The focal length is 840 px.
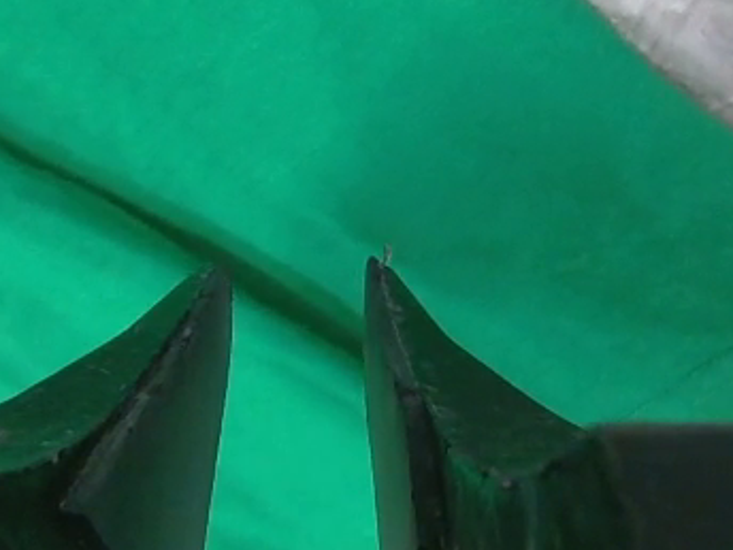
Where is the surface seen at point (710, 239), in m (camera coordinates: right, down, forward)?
(0.068, -0.007, 0.168)

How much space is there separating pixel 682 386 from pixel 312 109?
10.4 cm

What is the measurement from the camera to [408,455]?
80mm

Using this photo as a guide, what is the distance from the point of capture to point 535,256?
17.7 cm

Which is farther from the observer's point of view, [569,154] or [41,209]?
[41,209]

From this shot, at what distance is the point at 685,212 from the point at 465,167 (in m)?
0.04

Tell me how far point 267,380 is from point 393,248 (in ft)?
0.18

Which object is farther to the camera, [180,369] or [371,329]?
[371,329]

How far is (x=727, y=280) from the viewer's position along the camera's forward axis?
0.17 metres

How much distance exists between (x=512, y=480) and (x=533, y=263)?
0.14m

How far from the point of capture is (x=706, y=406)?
19.6cm

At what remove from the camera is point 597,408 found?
8.04 inches

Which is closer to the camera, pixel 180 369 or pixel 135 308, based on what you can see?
pixel 180 369

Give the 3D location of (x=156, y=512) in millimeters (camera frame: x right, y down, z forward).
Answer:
(-23, 26, 94)

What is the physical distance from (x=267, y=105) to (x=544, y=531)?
129 millimetres

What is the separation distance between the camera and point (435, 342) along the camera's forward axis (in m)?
0.11

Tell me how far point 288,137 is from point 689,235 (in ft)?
0.27

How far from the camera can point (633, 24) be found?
0.14 meters

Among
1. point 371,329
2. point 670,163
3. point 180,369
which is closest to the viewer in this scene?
point 180,369

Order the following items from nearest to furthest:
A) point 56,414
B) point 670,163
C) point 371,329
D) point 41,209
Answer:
1. point 56,414
2. point 371,329
3. point 670,163
4. point 41,209

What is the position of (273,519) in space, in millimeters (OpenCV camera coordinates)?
(-27, 70, 251)

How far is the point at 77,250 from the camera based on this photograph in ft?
0.64

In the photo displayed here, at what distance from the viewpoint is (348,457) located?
22.9 centimetres
